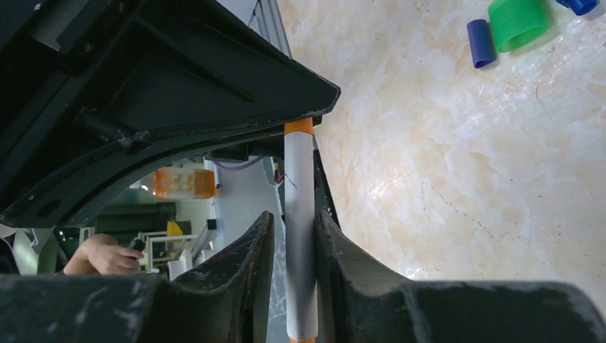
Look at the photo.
* **required lateral move for the green cap at (518, 21):** right
* **end effector lateral offset to the blue cap at (478, 30):** 0.12 m right
